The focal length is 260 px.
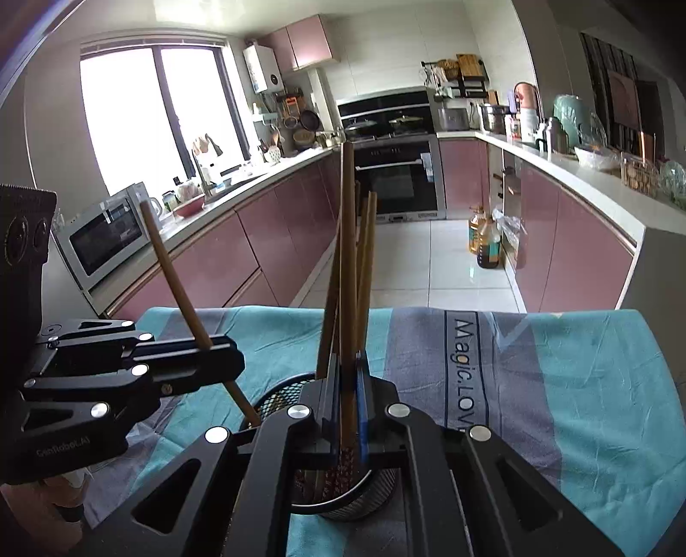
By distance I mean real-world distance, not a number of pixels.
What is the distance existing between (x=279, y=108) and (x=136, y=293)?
240.1cm

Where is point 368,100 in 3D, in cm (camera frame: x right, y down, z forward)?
(23.2, -190.4, 202.5)

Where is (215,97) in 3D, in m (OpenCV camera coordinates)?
(-1.110, -1.702, 1.562)

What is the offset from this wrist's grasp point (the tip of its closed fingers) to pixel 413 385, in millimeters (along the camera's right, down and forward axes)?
(64, 47, 106)

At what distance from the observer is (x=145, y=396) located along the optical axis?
2.63 inches

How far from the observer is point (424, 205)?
2185 millimetres

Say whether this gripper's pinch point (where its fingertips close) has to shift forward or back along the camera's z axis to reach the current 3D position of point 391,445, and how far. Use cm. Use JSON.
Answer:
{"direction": "back", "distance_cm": 6.1}

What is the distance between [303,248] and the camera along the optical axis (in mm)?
1687

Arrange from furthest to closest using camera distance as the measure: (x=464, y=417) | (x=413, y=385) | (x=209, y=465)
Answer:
(x=413, y=385) → (x=464, y=417) → (x=209, y=465)

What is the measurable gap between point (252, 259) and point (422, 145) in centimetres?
163.6

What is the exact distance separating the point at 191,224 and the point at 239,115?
172.3 centimetres

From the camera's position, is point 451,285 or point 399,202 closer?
point 451,285

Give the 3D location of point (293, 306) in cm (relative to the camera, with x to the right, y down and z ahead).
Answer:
(-30.6, 5.4, 155.2)

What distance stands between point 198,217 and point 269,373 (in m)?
0.843

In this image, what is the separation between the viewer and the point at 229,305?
40.82 inches

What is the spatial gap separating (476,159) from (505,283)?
112.5 centimetres

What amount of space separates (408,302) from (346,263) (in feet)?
4.548

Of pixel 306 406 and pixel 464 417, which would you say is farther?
pixel 464 417

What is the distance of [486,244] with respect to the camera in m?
1.471

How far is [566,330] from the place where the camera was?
0.730 ft

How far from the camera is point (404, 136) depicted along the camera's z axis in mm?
1836

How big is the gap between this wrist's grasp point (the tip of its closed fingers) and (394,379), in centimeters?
13.5

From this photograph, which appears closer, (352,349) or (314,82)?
(352,349)

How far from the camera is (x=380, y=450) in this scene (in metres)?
0.067

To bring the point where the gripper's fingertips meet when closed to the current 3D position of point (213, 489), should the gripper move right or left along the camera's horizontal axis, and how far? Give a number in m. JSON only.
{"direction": "left", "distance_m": 0.033}

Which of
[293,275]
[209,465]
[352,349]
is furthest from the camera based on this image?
[293,275]

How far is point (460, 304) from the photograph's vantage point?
1.339 metres
